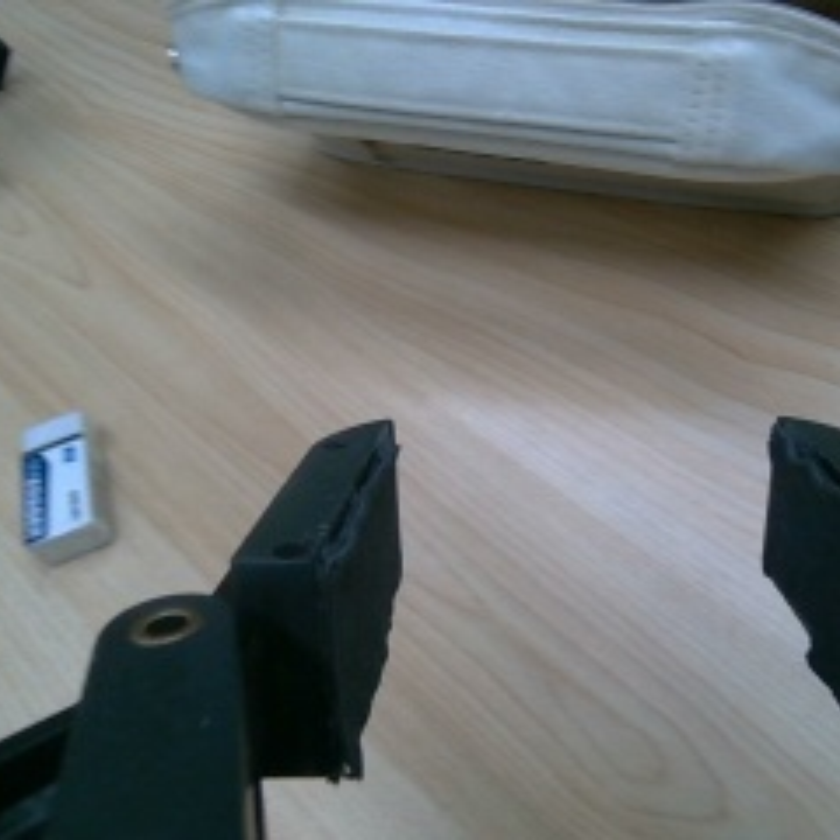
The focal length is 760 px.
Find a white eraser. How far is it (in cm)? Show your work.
Pixel: (64, 516)
Edges: (23, 495), (98, 481)
Size in pixels = √((98 - 23)² + (495 - 481)²) = 76 px
Physical size ≈ 2.0 cm
Distance = focal length × physical size / size in pixels = 760 × 2.0 / 76 = 20.0 cm
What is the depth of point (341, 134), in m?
0.221
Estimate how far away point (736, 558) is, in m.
0.188
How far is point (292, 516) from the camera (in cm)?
7.8
